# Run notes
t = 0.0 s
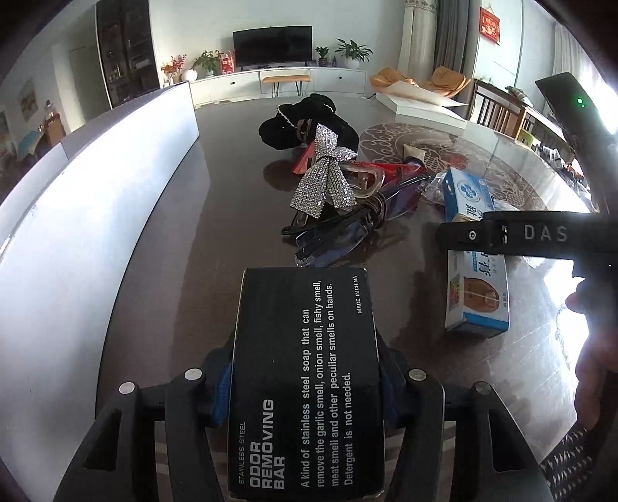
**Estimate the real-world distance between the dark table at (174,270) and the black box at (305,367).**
About 123 mm

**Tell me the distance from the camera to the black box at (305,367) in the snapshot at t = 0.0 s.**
About 85 mm

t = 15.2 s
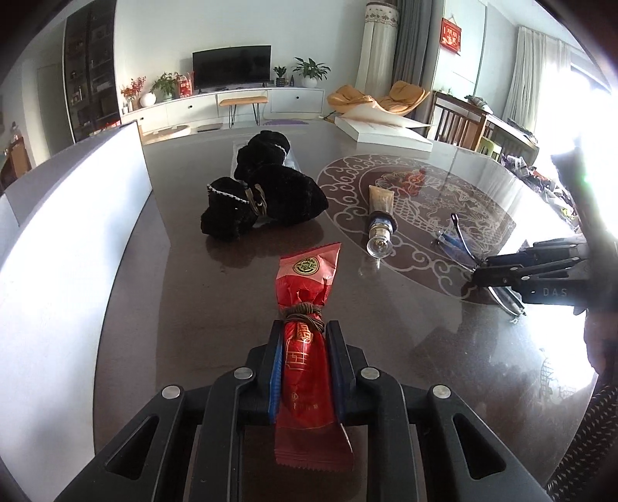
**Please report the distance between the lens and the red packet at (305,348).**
About 100 mm

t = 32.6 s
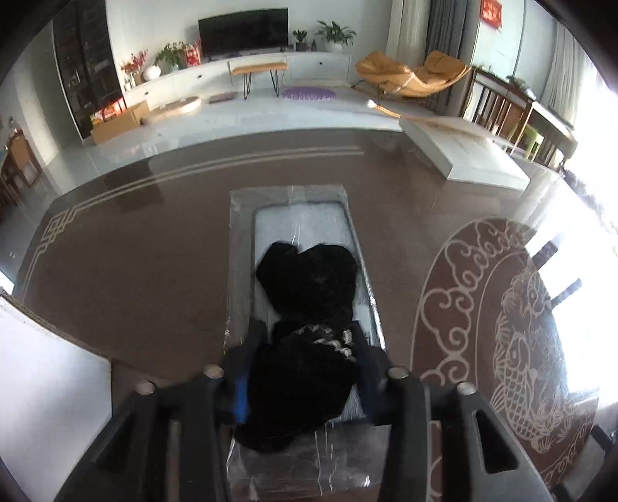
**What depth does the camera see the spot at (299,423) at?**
About 86 mm

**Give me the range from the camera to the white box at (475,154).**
About 251 mm

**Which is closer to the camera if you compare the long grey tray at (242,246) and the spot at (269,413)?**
The spot at (269,413)

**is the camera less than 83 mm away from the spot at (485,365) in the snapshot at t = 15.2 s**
No

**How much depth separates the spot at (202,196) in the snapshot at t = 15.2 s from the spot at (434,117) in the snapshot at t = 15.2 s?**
About 1578 mm

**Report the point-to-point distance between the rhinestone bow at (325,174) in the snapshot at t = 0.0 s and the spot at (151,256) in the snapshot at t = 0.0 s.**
About 147 mm

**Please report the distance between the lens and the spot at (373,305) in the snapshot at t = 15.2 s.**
About 171 mm

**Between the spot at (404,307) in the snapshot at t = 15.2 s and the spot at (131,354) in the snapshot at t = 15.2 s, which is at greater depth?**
The spot at (404,307) in the snapshot at t = 15.2 s

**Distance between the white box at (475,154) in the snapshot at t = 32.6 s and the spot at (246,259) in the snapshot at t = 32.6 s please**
About 344 mm

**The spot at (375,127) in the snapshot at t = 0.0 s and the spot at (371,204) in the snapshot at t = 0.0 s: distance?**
About 275 mm

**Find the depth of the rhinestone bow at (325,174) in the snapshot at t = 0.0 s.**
About 144 mm

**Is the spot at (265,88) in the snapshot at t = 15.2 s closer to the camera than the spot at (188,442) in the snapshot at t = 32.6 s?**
No

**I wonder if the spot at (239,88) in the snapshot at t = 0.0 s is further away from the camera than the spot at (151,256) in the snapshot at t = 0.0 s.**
Yes

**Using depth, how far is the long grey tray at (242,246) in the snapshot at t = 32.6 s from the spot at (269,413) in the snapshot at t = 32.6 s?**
About 128 mm

